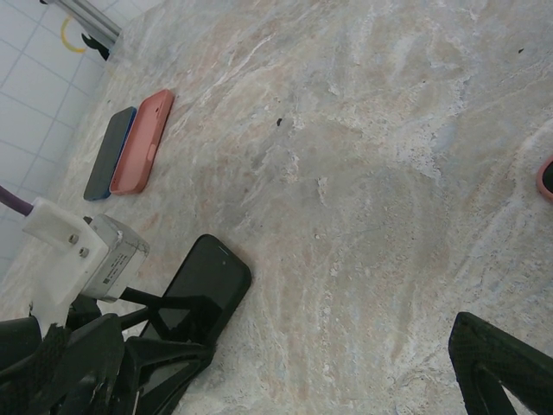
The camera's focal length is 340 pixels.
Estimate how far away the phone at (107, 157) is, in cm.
52.1
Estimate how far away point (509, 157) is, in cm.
18.9
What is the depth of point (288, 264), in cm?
25.0
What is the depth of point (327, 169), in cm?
26.2
